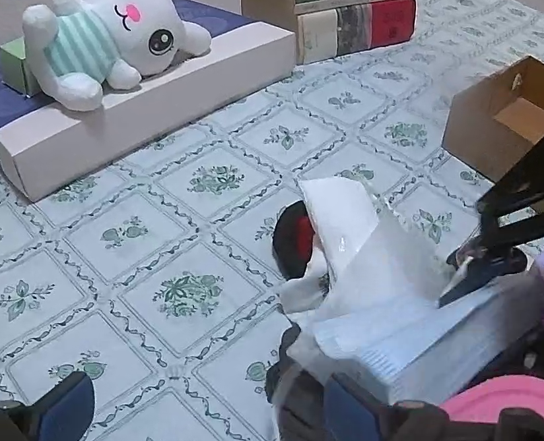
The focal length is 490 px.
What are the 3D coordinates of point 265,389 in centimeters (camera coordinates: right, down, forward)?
(-0.3, 10.7, 30.0)

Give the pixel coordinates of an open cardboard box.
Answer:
[508, 128]

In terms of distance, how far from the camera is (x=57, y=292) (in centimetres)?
34.8

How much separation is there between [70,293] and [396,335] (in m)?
0.239

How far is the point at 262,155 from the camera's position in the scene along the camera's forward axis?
0.479m

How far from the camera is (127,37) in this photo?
43.0 cm

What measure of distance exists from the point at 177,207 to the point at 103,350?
0.150 m

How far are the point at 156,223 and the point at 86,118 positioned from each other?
0.122 meters

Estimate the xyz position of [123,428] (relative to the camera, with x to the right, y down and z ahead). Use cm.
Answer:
(-8.9, 12.7, 27.2)

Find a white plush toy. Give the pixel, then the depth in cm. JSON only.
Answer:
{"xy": [111, 29], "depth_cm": 42.1}

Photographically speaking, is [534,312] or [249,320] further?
[249,320]

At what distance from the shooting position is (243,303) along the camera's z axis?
0.350 metres

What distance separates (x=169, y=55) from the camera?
47.0 centimetres

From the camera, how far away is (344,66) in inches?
24.84

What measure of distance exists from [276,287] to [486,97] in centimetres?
34.7

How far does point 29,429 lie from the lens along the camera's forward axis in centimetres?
8.7

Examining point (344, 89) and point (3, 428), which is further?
point (344, 89)

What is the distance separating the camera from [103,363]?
30.6cm
